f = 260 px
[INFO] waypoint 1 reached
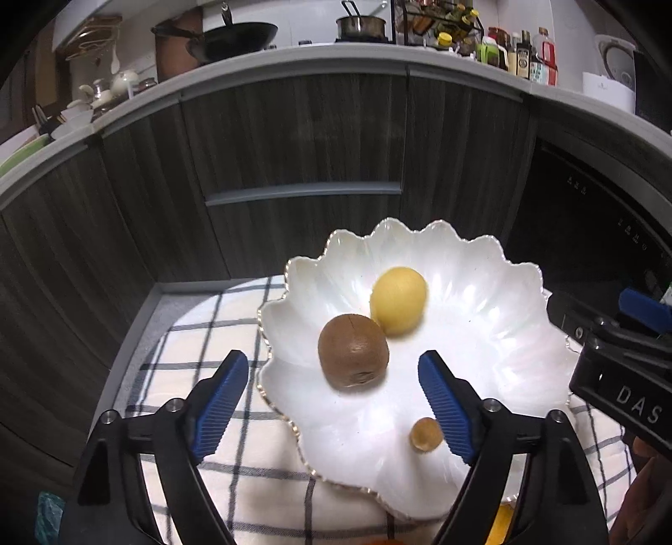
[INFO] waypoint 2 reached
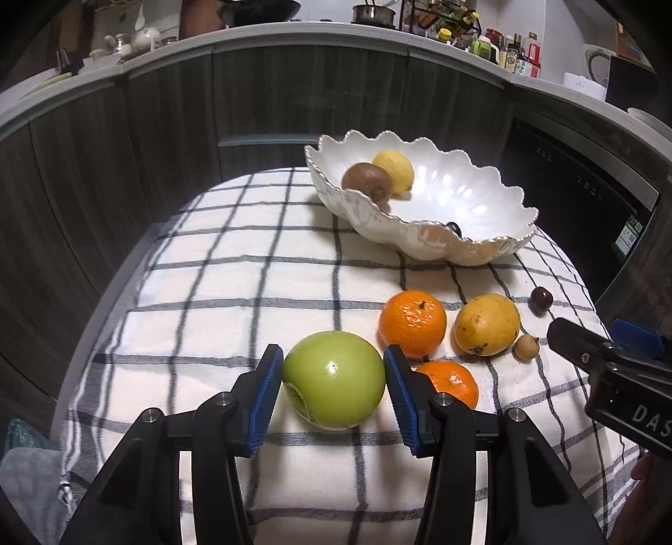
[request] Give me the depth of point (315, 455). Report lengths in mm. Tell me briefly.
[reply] 122 mm from the camera.
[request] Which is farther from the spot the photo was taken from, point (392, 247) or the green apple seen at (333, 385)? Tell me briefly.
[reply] Point (392, 247) is further.
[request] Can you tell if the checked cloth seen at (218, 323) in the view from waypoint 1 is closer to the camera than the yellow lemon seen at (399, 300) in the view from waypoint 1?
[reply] No.
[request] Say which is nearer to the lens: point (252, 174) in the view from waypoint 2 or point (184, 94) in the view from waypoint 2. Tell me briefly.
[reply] It's point (252, 174) in the view from waypoint 2.
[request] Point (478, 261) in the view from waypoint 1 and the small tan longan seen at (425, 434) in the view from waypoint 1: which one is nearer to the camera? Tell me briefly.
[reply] The small tan longan seen at (425, 434) in the view from waypoint 1 sits closer.
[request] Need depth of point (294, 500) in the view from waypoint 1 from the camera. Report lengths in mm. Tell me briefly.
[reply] It's about 146 mm away.
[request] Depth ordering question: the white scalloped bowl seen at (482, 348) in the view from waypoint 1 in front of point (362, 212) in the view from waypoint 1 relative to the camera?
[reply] Yes.
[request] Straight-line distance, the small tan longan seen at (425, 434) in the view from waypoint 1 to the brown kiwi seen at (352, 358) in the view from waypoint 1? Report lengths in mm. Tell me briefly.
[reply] Just about 81 mm.
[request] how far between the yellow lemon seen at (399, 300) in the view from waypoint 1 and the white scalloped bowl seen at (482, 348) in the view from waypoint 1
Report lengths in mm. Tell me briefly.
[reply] 112 mm
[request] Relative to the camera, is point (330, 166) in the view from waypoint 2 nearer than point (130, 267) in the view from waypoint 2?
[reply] Yes.
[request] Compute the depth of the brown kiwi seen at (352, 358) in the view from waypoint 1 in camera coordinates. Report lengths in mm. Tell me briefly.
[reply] Maybe 185 mm.
